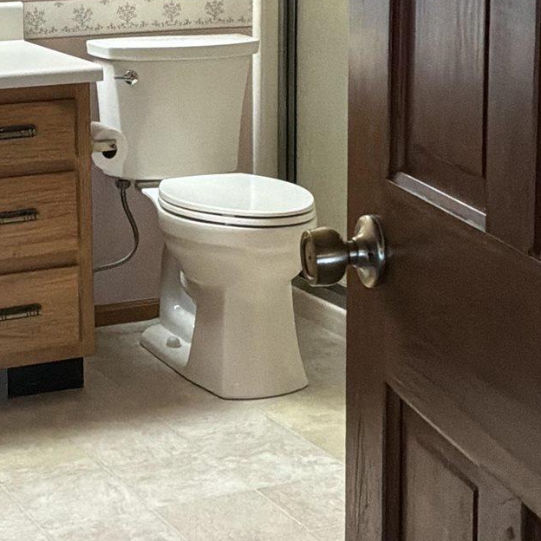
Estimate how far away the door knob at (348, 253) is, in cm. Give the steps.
Endpoints: (300, 251), (386, 251)
Physical size: about 7.8 cm
Apparent size = 386 - 300 = 86 px
Focal length: about 1610 px
Distance = focal length * physical size / apparent size = 1610 * 7.8 / 86 = 146.0 cm
